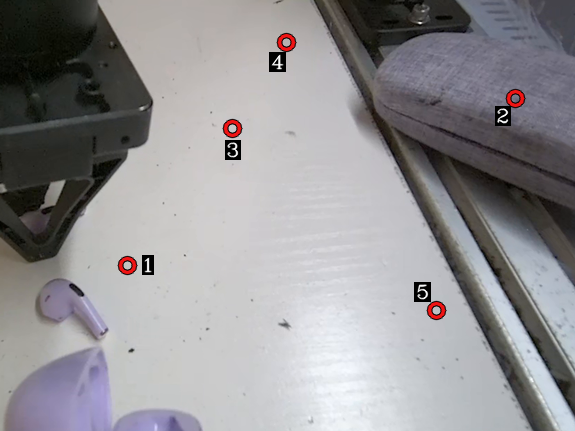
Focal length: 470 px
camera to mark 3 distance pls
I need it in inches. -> 10.8 in.
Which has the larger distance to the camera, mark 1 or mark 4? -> Mark 4.
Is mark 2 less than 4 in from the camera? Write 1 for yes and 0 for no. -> 0
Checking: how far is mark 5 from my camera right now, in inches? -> 8.6 in.
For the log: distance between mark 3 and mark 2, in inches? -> 5.2 in.
